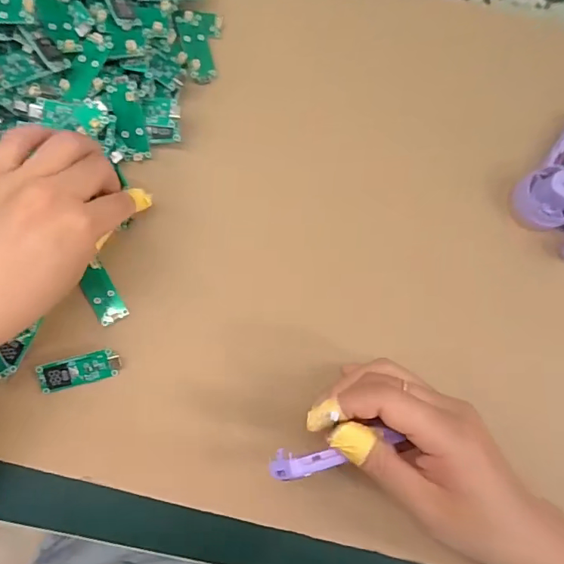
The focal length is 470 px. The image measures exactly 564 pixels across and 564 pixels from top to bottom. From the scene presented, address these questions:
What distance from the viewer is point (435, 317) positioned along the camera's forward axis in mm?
383

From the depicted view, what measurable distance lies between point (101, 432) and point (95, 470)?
2.3 centimetres

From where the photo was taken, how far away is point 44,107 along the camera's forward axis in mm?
279

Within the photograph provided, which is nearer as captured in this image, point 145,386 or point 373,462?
point 373,462

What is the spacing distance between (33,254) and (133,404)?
0.378 ft

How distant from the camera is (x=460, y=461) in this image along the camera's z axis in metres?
0.234

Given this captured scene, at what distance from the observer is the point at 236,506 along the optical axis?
0.914ft

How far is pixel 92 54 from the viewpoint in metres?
0.301

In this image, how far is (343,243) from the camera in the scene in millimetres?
376

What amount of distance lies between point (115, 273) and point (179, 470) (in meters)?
0.133

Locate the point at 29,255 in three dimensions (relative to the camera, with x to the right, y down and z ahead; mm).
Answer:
(-126, -13, 216)

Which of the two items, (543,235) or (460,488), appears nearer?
(460,488)

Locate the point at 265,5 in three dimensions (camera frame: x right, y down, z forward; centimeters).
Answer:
(-1.7, -20.6, 37.0)

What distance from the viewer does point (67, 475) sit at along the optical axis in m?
0.263

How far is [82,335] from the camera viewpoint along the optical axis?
0.934ft

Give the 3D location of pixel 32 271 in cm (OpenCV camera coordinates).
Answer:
(-12.5, -0.5, 21.7)

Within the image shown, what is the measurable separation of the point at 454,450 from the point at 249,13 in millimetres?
326

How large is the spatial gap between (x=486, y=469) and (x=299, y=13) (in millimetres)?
338

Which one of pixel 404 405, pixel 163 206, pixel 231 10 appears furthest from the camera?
pixel 231 10

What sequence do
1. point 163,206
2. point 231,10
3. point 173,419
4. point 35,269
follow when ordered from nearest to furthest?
point 35,269, point 173,419, point 163,206, point 231,10

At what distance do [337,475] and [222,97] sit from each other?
273mm

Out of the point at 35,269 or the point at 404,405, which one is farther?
the point at 404,405

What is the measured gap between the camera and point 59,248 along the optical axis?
22.5 centimetres
